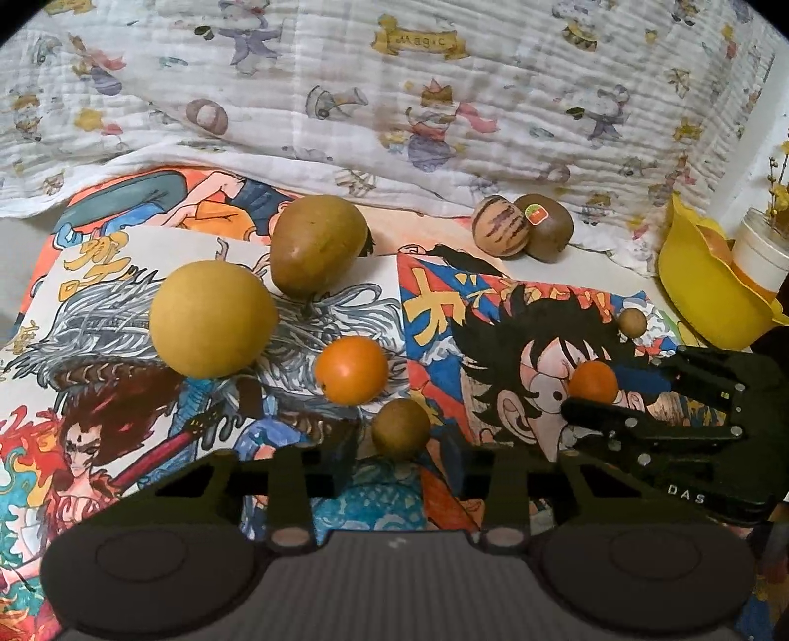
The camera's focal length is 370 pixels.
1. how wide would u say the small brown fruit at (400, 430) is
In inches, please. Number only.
1.0
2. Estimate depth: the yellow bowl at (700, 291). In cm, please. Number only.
29.1
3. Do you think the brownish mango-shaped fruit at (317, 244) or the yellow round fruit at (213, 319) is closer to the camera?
yellow round fruit
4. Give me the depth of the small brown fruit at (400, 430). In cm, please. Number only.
15.7
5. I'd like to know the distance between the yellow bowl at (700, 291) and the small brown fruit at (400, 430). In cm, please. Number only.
36.4
